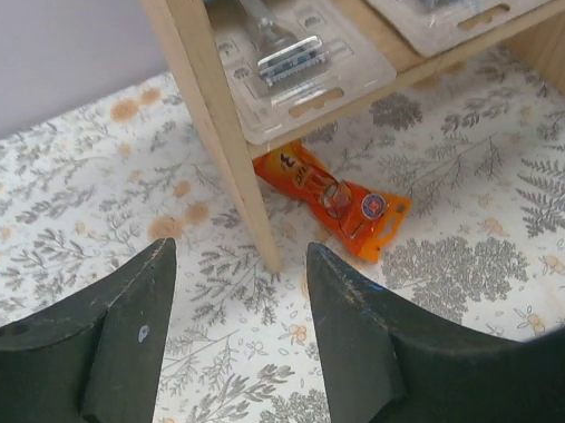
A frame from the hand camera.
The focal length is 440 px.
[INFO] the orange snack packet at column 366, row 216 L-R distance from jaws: right by 11.9 centimetres
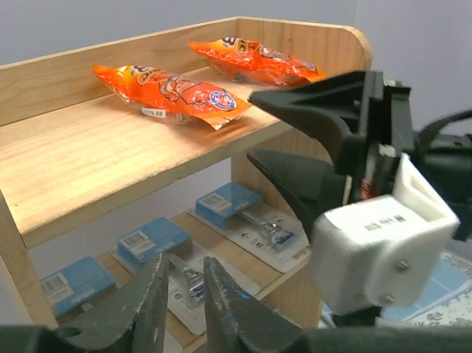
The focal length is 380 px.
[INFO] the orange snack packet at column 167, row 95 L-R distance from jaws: left by 1.9 centimetres
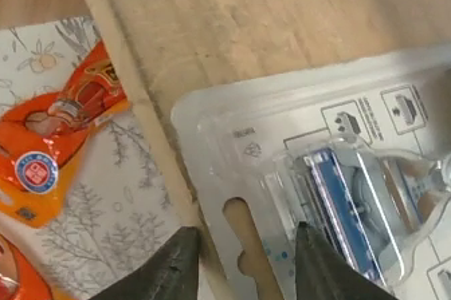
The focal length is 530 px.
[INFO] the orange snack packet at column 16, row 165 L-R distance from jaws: left by 13.5 centimetres
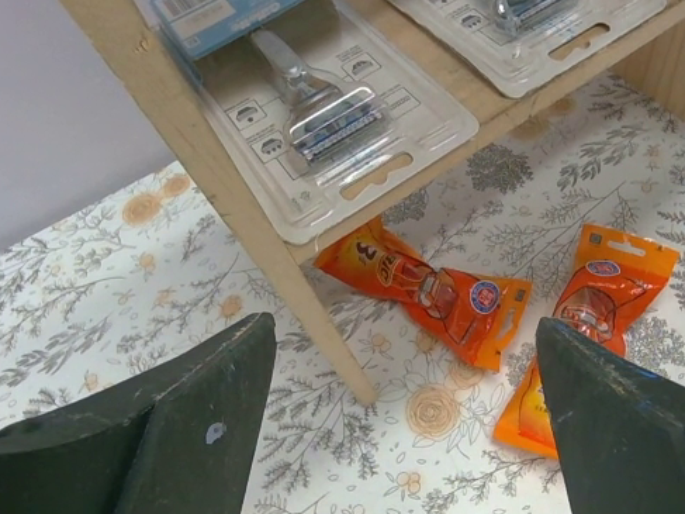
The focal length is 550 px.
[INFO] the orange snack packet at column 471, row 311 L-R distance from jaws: right by 4.6 centimetres
